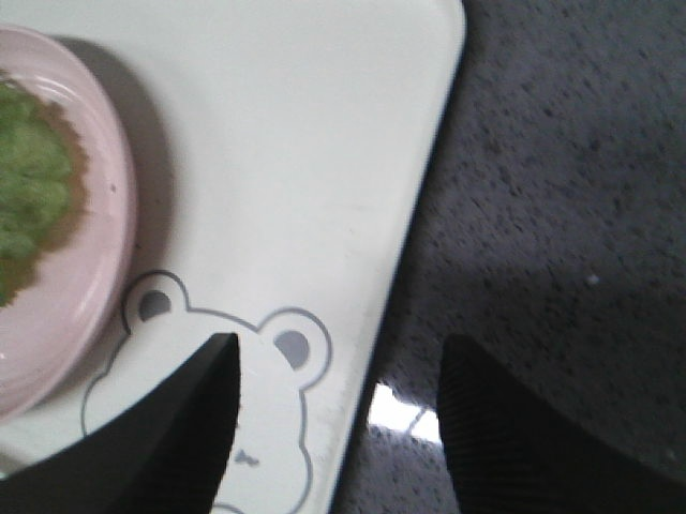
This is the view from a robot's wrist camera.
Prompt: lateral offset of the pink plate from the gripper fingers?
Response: 13.4 cm left

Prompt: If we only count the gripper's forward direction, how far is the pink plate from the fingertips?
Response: 12.5 cm

